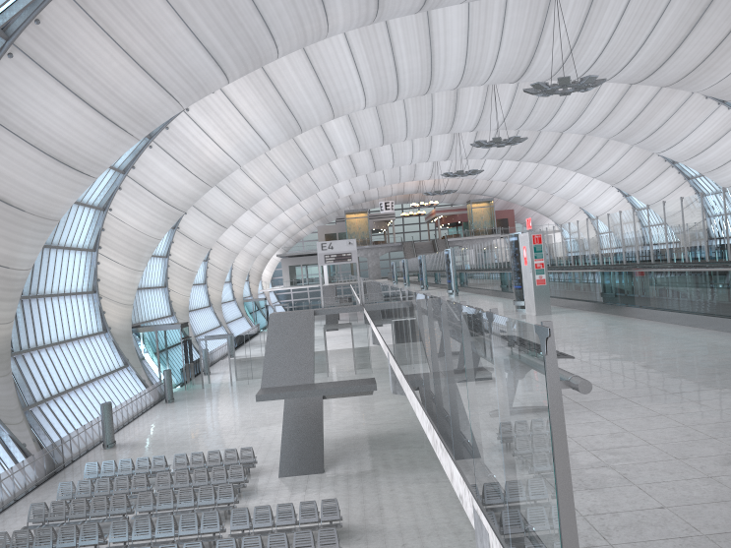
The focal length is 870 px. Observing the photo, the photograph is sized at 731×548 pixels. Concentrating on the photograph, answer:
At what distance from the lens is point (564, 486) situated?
107 inches

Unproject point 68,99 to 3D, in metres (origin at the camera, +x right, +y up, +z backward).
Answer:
(-9.53, 5.59, -28.11)

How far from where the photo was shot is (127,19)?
26845 mm

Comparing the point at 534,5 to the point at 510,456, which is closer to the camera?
the point at 510,456

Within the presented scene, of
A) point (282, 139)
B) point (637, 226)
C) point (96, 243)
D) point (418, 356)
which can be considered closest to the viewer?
point (418, 356)

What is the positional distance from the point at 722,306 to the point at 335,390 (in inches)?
600

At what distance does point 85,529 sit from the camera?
68.6 ft

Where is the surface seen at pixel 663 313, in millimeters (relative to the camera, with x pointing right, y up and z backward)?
(4945, -652, -14378)

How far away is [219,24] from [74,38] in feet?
15.4

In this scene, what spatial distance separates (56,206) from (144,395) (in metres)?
16.9

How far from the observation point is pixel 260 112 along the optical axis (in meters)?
46.2

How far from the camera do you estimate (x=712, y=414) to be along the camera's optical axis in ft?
21.0

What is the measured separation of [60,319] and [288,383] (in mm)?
18073

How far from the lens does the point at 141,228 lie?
48.0 meters

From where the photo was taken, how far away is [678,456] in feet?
17.2

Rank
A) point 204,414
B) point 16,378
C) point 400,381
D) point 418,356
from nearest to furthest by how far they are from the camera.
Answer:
1. point 418,356
2. point 400,381
3. point 16,378
4. point 204,414

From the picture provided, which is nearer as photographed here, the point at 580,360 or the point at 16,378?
the point at 580,360

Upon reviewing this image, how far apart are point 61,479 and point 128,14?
15.9m

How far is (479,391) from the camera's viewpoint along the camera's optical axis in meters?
4.22

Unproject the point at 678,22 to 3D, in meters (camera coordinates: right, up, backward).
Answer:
(16.39, 13.19, -45.12)

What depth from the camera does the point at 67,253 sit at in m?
42.2

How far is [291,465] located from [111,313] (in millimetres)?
23826

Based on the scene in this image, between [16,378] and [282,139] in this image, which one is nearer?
[16,378]
